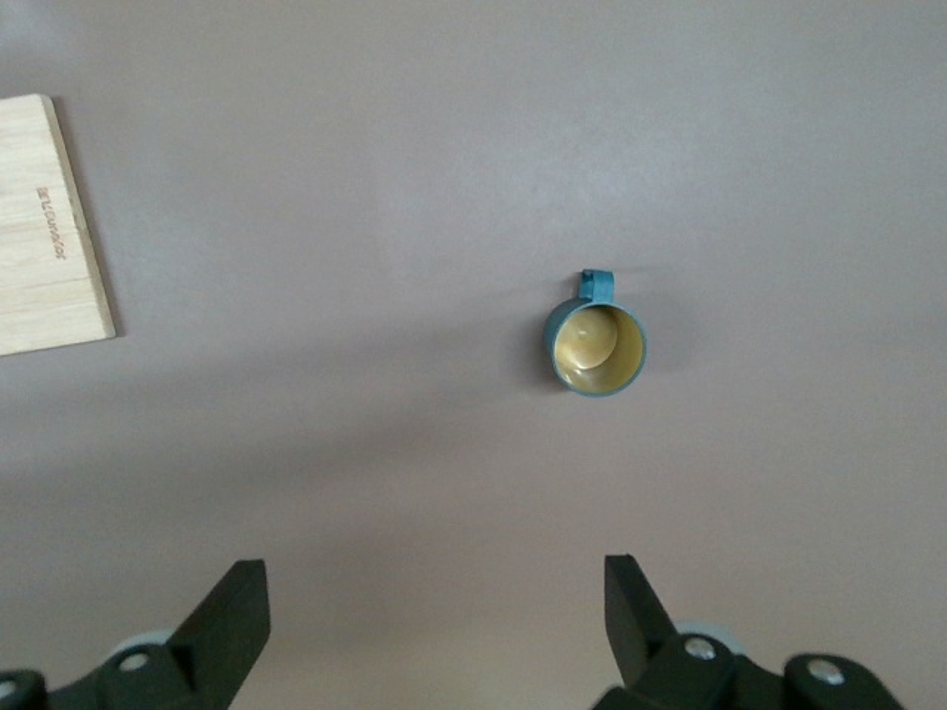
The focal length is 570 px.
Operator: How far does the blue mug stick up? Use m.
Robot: 0.066 metres
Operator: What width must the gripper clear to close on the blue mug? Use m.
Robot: 0.094 metres
